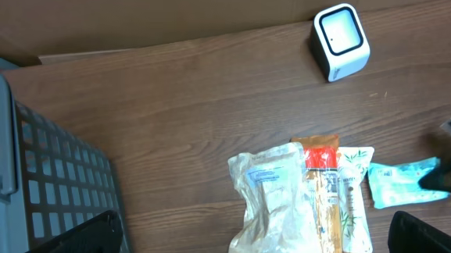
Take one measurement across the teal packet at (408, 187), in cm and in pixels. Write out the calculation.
Physical size ≈ 7.2 cm
Edge pixels: (405, 164), (411, 203)
Size in pixels = √((411 - 405)² + (203 - 164)²) = 39 px
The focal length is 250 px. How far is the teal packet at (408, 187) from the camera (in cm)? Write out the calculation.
Distance from the camera = focal length · physical size / size in pixels = 250 · 7.2 / 39 = 46.2 cm
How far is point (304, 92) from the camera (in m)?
0.544
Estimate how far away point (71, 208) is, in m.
0.336
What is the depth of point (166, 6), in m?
0.526
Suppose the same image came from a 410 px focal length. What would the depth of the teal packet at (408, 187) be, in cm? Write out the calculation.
Distance from the camera = focal length · physical size / size in pixels = 410 · 7.2 / 39 = 75.7 cm
